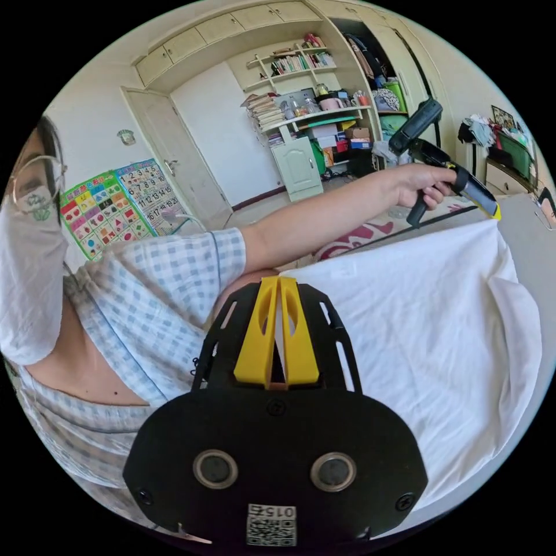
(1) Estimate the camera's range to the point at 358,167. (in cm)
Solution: 174.9 cm.
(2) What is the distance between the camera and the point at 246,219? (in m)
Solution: 2.269 m.
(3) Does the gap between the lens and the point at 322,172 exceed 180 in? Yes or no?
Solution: No.
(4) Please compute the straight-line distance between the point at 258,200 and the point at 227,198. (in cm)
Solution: 54.8 cm.
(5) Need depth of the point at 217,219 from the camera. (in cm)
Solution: 227.9 cm.
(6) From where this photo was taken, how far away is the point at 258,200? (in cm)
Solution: 266.4 cm.
